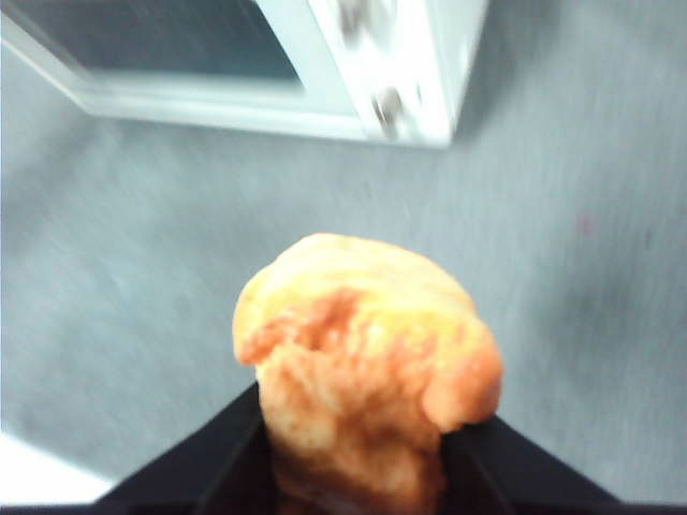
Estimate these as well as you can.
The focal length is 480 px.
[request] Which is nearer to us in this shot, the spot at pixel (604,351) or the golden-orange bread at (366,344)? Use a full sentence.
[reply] Comparing the spot at pixel (604,351) with the golden-orange bread at (366,344), the nearer to the camera is the golden-orange bread at (366,344).
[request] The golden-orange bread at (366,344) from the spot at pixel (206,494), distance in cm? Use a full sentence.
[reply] From the golden-orange bread at (366,344) to the spot at pixel (206,494) it is 3.1 centimeters.
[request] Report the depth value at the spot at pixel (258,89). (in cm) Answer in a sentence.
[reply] The distance between the camera and the spot at pixel (258,89) comes out to 35.9 centimeters.
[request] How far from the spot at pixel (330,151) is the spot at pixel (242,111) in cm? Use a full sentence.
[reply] The spot at pixel (242,111) and the spot at pixel (330,151) sit about 7.8 centimeters from each other.
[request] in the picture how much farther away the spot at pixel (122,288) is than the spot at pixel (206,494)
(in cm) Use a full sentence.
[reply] The offset in depth of the spot at pixel (122,288) relative to the spot at pixel (206,494) is 34.3 centimeters.
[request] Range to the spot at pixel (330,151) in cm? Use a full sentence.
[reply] The picture puts the spot at pixel (330,151) at a depth of 40.0 centimeters.
